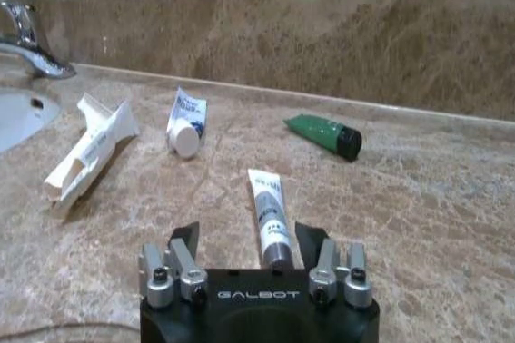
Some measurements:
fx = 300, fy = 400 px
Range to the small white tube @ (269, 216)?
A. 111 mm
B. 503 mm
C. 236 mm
C
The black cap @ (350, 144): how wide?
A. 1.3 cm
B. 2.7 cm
B
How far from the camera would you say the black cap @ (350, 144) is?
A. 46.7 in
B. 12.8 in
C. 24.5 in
B
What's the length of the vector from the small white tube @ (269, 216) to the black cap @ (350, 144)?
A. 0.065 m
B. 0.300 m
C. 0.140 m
C
